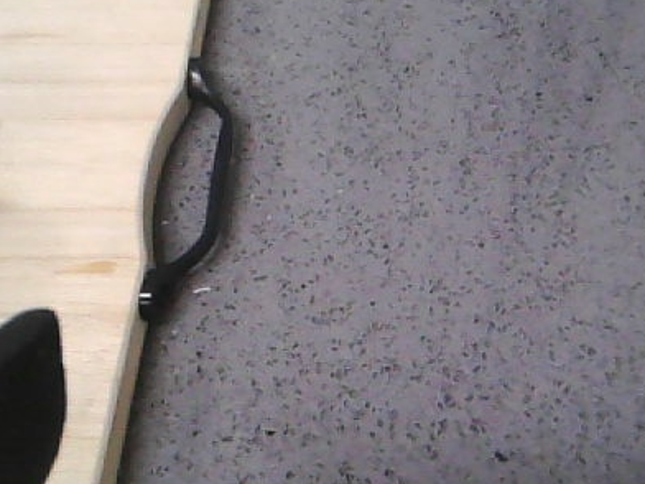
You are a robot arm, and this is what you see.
Please check if the fingers are aligned to the black handle seen at [160, 280] within 5 centimetres. Answer yes or no.
Answer:
No.
